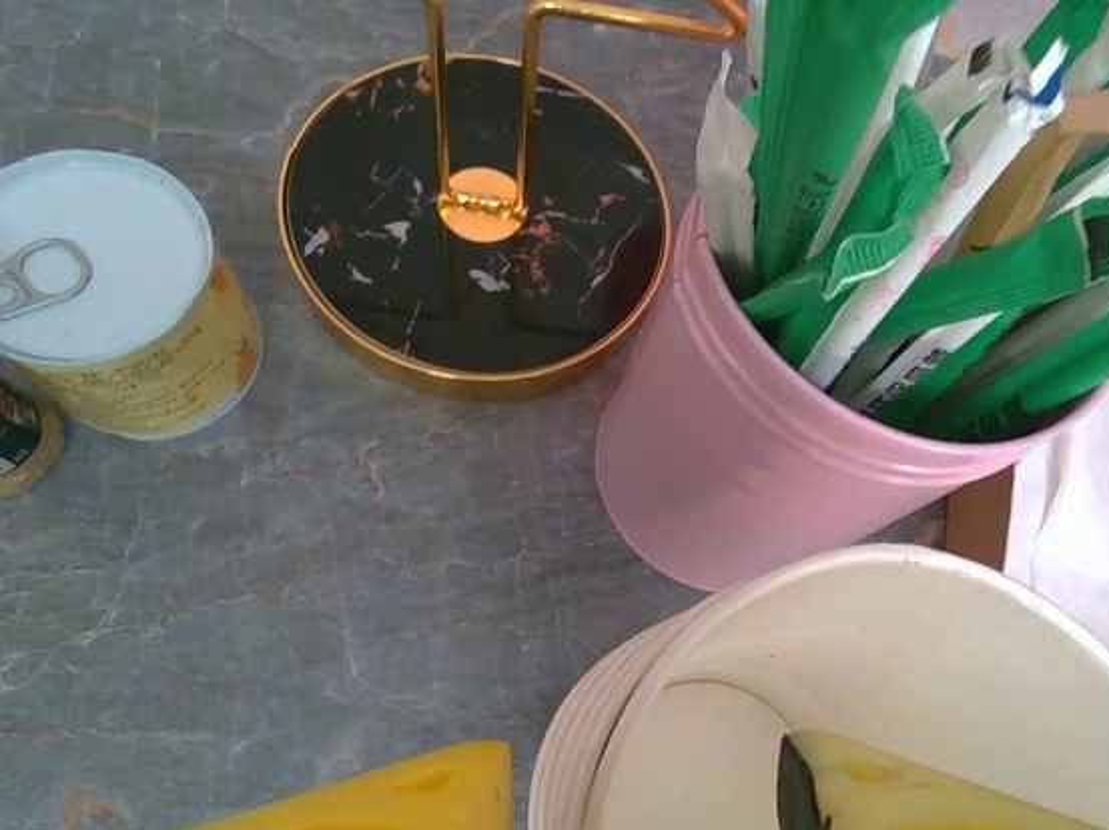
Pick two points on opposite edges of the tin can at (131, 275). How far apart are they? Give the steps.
Physical size ≈ 9.3 cm
Edge pixels: (131, 157), (131, 438)
Size in pixels = 438 − 157 = 281 px
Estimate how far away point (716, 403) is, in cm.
18.8
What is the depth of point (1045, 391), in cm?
18.1
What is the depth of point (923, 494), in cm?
18.8
